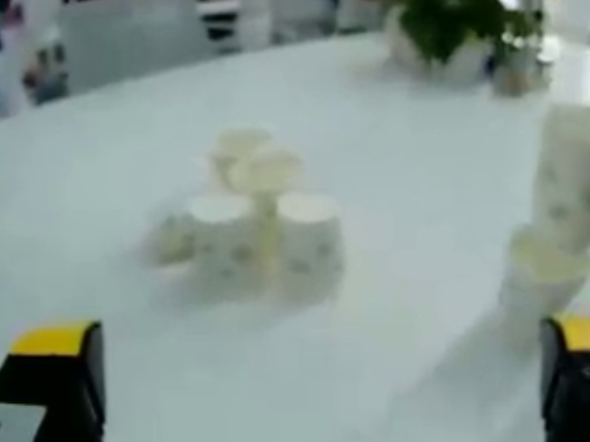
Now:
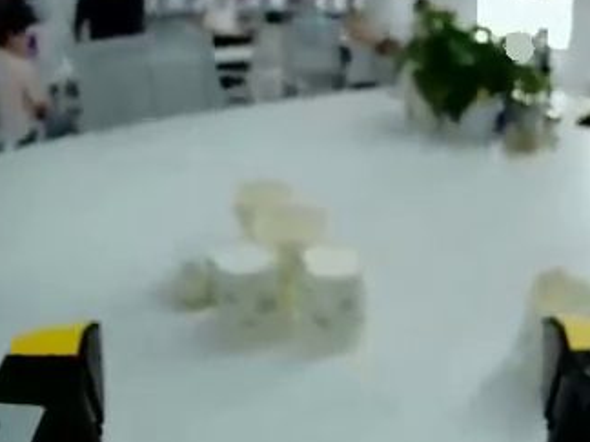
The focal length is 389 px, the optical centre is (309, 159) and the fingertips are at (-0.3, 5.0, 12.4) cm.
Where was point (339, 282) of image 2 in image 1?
[315, 228]
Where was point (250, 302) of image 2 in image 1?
[227, 252]
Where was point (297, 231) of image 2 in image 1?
[274, 179]
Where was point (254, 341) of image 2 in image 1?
[233, 291]
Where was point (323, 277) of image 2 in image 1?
[299, 223]
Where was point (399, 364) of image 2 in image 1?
[380, 314]
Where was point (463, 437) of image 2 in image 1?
[444, 395]
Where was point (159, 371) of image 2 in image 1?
[145, 332]
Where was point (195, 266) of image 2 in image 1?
[176, 221]
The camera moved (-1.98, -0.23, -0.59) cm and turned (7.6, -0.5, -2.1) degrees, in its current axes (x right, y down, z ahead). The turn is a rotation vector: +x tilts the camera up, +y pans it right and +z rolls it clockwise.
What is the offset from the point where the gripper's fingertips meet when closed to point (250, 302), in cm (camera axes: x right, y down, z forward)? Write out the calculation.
In image 1: (227, 252)
Lens distortion: small
With the camera's turn undone = (227, 252) rotated by (-7.6, 0.5, 2.1) degrees = (223, 305)
Parallax in x = 223 - 250 = -27 px
Pixels from centre = 223 - 309 = -86 px
Depth = (focal length * move right - pixels from centre * move ahead) / parallax = (389 * (-1.98) - (-86) * (-0.59)) / (-27) = (-770.22 - 50.74) / (-27) = -820.96 / (-27) = 30.4 cm
Right of the camera: about -4.9 cm
Down from the camera: about 11.9 cm
Offset = (right, down, depth) - fingertips = (-4.9, 11.9, 30.4) - (-0.3, 5.0, 12.4) = (-4.6, 6.9, 18.0) cm
Between the fingers? no
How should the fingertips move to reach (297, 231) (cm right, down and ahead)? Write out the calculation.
In image 1: (274, 179)
Lens distortion: small
With the camera's turn undone = (274, 179) rotated by (-7.6, 0.5, 2.1) degrees = (275, 230)
Parallax in x = 275 - 297 = -22 px
Pixels from centre = 275 - 309 = -34 px
Depth = (focal length * move right - pixels from centre * move ahead) / parallax = (389 * (-1.98) - (-34) * (-0.59)) / (-22) = (-770.22 - 20.06) / (-22) = -790.28 / (-22) = 35.9 cm
Right of the camera = (x - centre x) * depth / focal length = (297 - 309) * 35.9 / 389 = -1.1 cm
Down from the camera = (y - centre y) * depth / focal length = (231 - 159) * 35.9 / 389 = 6.6 cm
Offset = (right, down, depth) - fingertips = (-1.1, 6.6, 35.9) - (-0.3, 5.0, 12.4) = (-0.8, 1.6, 23.5) cm
Between the fingers? no
